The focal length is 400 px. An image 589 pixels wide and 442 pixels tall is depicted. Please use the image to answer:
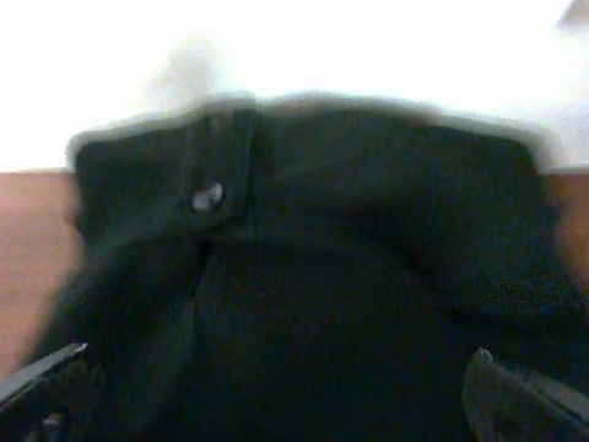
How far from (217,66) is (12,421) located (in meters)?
0.200

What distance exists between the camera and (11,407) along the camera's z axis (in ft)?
0.212

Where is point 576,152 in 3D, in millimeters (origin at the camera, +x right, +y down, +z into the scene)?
(201, -49, 289)

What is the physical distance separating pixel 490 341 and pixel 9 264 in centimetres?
31.6

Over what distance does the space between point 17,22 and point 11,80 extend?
0.165 feet

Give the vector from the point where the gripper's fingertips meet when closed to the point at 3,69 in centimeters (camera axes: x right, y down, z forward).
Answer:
(-16.9, -12.4, 13.2)

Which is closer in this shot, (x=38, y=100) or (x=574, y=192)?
(x=38, y=100)

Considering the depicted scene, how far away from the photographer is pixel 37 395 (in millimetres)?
71

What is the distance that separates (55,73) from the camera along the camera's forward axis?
9.03 inches

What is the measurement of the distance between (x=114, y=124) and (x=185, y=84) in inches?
2.79

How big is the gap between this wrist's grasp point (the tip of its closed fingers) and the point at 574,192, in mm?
286

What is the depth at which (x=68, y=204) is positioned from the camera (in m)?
0.296

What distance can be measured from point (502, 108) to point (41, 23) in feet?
0.881

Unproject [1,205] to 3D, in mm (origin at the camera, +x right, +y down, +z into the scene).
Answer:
(-227, -12, 298)

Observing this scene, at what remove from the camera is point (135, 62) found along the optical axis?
0.221m

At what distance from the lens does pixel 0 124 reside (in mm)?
274

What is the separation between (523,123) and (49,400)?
290mm

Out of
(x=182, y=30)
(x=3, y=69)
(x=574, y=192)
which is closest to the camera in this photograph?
(x=182, y=30)

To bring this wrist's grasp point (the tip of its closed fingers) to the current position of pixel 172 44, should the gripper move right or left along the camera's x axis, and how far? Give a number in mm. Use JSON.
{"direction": "left", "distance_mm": 62}

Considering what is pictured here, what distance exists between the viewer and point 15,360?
0.249m

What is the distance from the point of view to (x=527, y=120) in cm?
26.2

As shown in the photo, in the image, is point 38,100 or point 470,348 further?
point 38,100

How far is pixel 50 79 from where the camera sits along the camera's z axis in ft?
0.766

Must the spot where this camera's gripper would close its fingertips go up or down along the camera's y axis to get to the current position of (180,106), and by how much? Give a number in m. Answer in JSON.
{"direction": "up", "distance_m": 0.109}

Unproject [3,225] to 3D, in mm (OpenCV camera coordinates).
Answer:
(-220, 3, 291)

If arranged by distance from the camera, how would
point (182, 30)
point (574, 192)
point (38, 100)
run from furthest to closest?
point (574, 192)
point (38, 100)
point (182, 30)
